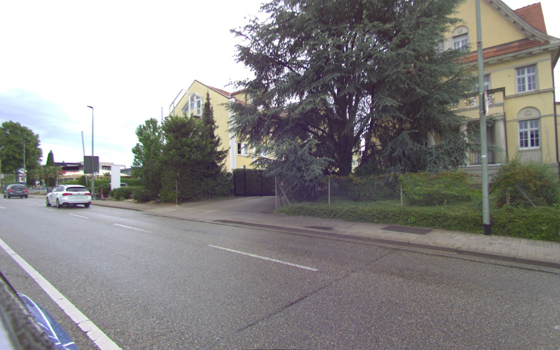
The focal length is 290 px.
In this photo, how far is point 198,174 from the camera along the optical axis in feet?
64.0

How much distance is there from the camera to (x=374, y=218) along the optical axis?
978 centimetres

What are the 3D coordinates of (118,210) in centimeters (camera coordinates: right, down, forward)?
(-952, 217, 1766)

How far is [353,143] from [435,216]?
823 centimetres

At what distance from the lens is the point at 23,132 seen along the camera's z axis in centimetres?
7797

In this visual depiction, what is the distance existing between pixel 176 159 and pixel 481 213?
15703 mm

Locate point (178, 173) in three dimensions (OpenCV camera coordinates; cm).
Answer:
(-618, -5, 1857)

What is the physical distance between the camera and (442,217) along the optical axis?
8500 millimetres

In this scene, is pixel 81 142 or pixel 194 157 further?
pixel 81 142

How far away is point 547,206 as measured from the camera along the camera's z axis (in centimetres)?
705

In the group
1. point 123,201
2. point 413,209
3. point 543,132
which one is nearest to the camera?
point 413,209

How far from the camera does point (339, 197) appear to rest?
47.3 feet

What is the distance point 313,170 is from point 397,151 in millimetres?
4338

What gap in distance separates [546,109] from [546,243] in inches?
591

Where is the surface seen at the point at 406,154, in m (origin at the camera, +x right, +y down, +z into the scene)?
(6.15, -0.90, 13.64)

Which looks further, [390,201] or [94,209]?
[94,209]

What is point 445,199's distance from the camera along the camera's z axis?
1032 cm

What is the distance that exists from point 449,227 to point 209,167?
16.2 meters

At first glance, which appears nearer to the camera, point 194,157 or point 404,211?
point 404,211

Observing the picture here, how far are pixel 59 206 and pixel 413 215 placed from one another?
1992cm

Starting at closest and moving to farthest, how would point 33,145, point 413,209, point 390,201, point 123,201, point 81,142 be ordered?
1. point 413,209
2. point 390,201
3. point 123,201
4. point 81,142
5. point 33,145

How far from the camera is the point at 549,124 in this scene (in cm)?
1694

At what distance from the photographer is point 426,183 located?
10548 millimetres
